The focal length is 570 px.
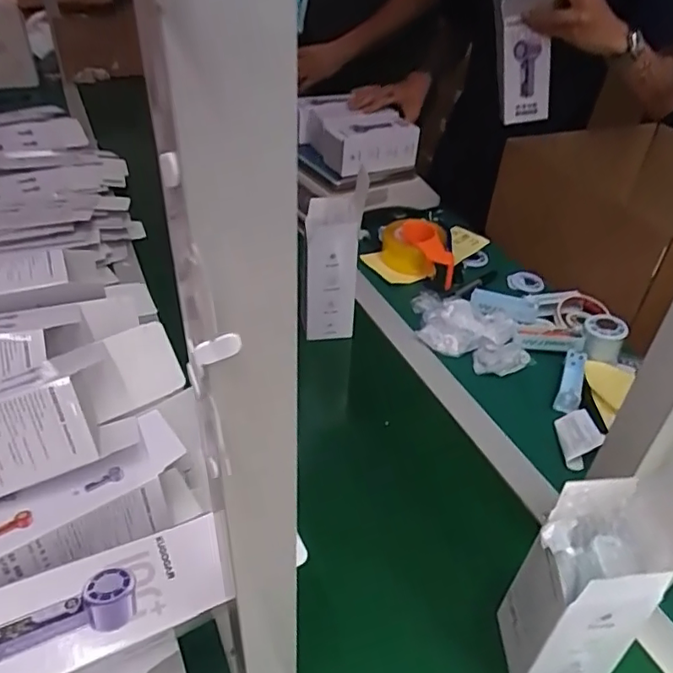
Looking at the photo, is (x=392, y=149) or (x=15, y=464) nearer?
(x=15, y=464)

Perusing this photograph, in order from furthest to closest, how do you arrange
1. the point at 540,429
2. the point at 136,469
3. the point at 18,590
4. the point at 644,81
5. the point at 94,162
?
the point at 94,162 > the point at 644,81 > the point at 540,429 > the point at 136,469 > the point at 18,590

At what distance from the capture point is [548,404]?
0.752 metres

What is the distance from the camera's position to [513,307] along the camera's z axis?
873 millimetres

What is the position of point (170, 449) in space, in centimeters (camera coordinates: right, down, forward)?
(-14.3, 9.7, 48.6)

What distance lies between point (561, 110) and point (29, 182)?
0.990 metres

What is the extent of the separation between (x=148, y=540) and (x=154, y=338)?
18.2 centimetres

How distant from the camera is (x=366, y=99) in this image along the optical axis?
3.415 ft

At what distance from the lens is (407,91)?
3.454 feet

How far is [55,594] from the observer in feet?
1.255

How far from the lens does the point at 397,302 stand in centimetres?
92.6

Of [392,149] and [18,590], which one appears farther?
[392,149]

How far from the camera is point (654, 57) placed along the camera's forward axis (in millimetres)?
879

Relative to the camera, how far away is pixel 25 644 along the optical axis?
1.183 ft

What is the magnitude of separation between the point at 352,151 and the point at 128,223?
42.5 cm

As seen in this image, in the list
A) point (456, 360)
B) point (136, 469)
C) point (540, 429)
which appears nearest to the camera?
point (136, 469)

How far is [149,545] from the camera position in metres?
0.417

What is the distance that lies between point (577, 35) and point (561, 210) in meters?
0.519

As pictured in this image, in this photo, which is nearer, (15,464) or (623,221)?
(15,464)

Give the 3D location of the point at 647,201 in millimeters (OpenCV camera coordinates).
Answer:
(681, -296, 1240)

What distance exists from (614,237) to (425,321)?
710mm

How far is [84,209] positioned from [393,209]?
55.6 cm

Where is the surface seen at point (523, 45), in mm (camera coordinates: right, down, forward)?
(285, -445, 865)
